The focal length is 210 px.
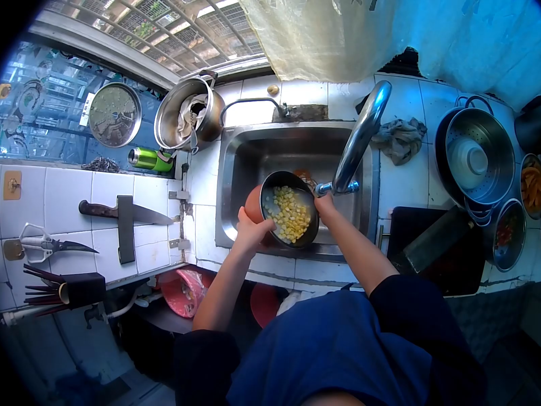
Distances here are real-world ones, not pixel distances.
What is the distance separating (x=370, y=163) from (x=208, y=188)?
526mm

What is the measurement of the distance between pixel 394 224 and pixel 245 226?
0.388 metres

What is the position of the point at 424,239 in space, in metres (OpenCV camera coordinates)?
(0.411, 0.098, 0.443)

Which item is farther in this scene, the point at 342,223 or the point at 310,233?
the point at 310,233

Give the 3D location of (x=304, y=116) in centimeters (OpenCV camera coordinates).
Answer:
(9.7, -25.9, 57.8)

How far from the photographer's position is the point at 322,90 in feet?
1.861

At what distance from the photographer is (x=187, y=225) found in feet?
2.449

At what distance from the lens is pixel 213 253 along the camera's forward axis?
2.322 feet

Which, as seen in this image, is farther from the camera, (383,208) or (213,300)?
(383,208)

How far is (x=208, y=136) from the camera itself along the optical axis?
0.623m

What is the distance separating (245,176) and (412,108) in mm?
624

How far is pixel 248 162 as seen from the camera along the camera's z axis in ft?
2.483

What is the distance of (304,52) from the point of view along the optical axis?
15.63 inches

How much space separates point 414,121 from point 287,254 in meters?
0.532

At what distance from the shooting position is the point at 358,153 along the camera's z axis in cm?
23.0

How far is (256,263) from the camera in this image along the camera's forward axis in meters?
0.646

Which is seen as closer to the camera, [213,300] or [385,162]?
[213,300]

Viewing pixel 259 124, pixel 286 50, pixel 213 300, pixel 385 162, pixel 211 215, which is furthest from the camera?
pixel 211 215

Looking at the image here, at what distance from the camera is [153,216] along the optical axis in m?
0.628

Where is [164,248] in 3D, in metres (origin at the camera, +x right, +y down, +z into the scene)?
(-0.385, 0.160, 0.671)

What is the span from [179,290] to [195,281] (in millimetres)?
191

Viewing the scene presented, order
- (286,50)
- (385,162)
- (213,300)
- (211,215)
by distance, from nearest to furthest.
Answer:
1. (213,300)
2. (286,50)
3. (385,162)
4. (211,215)

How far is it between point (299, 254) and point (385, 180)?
1.046 ft
